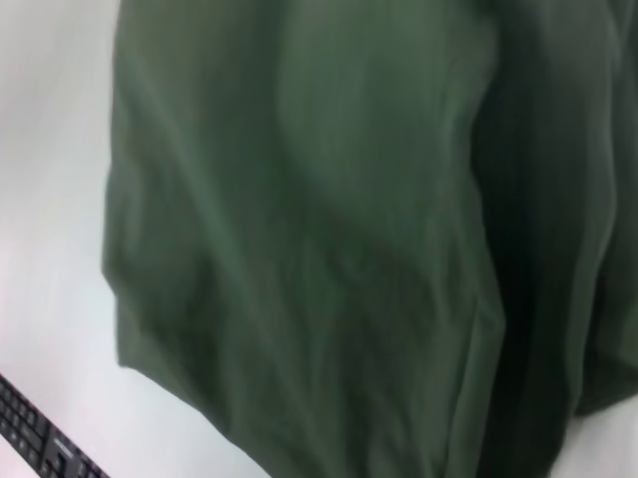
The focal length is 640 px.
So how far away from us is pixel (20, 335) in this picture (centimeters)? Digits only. 44.4
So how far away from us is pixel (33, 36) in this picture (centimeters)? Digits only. 45.0
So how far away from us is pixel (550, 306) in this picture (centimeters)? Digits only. 22.0
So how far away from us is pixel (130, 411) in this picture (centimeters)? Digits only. 37.0
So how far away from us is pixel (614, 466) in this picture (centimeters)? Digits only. 21.5
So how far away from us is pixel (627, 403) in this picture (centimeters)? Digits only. 21.5
